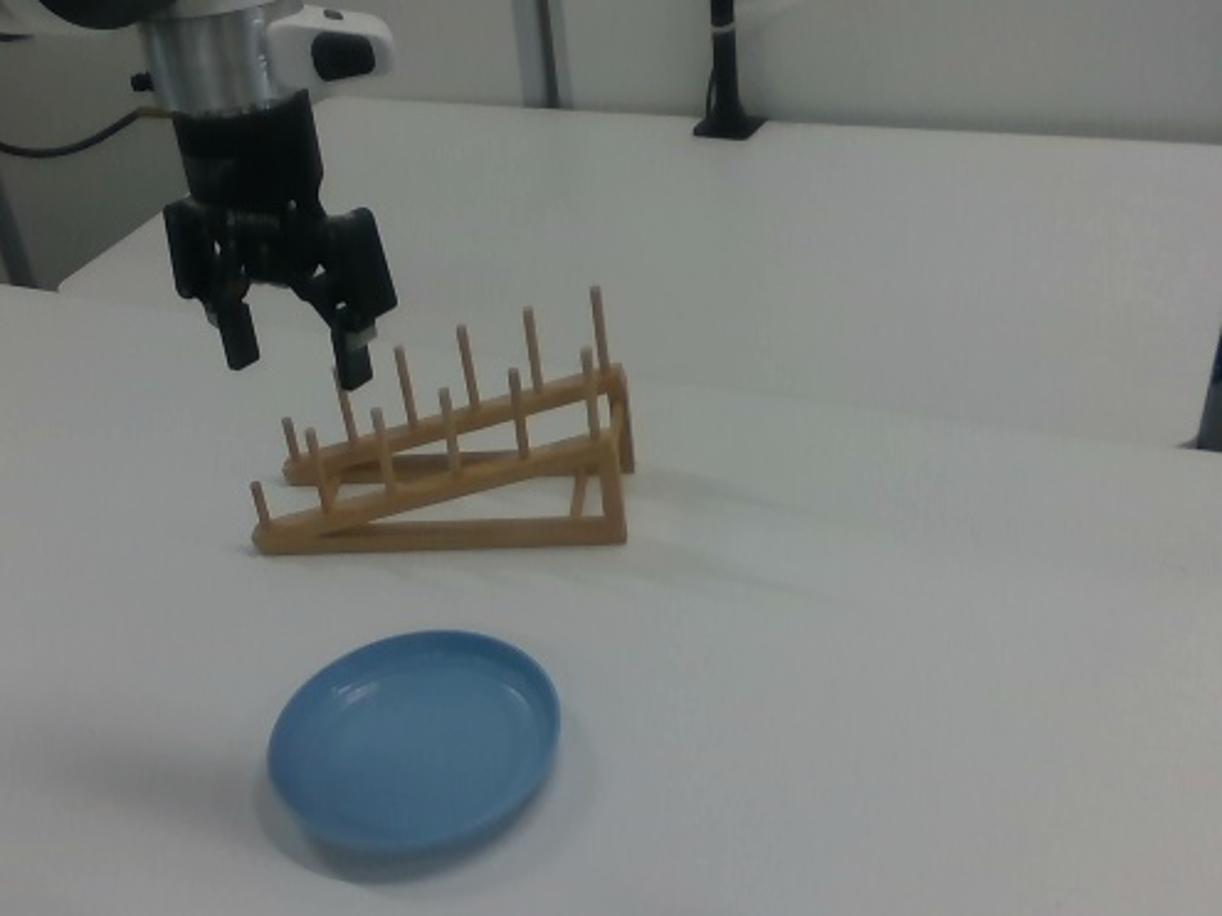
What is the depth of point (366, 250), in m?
0.82
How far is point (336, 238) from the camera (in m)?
0.80
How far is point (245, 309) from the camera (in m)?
0.90
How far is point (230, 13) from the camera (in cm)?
75.4
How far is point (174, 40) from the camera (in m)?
0.76
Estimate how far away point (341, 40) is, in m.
0.78
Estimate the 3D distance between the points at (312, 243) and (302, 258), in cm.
1.2
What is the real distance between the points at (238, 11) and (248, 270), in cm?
15.7
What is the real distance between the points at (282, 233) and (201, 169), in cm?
5.6
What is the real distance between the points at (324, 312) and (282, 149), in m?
0.09
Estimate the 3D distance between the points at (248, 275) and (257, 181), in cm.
7.6
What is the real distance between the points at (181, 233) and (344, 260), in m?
0.13
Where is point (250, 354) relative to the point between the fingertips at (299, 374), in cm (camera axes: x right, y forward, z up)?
-3.4, 2.5, 1.3
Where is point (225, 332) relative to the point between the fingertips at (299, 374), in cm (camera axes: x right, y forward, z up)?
-4.5, 0.6, 2.5
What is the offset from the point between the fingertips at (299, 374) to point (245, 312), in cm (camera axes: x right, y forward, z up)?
-3.5, 1.6, 3.8
